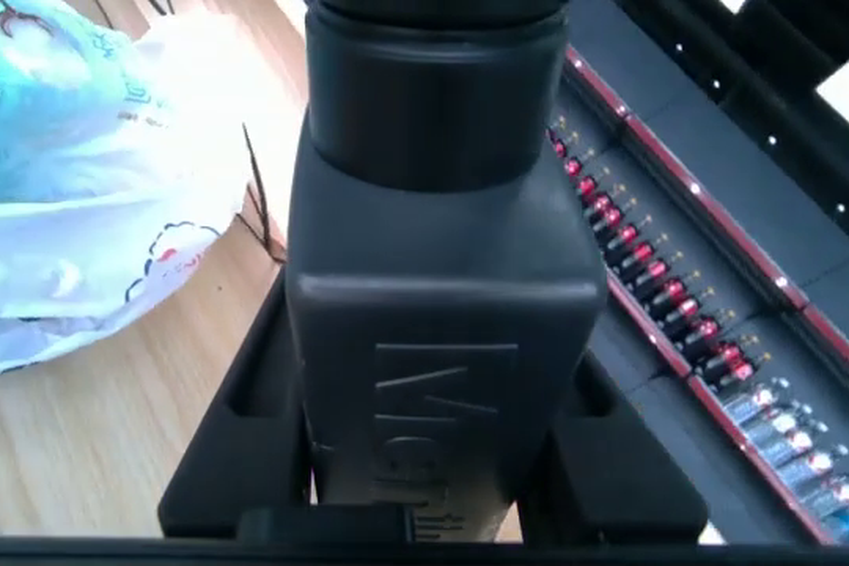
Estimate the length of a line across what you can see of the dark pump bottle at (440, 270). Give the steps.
True size ≈ 3.5 cm
Endpoints: (286, 269), (604, 272)
Size in the image = √((604 - 286)² + (272 - 269)²) = 318 px
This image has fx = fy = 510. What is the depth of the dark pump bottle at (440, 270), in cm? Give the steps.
Depth = focal length × true size / size in the image = 510 × 3.5 / 318 = 5.6 cm
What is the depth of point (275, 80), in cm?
63.4
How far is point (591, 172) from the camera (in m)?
1.77
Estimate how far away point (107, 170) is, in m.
0.27
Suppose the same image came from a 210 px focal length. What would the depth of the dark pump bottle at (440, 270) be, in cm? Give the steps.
Depth = focal length × true size / size in the image = 210 × 3.5 / 318 = 2.3 cm
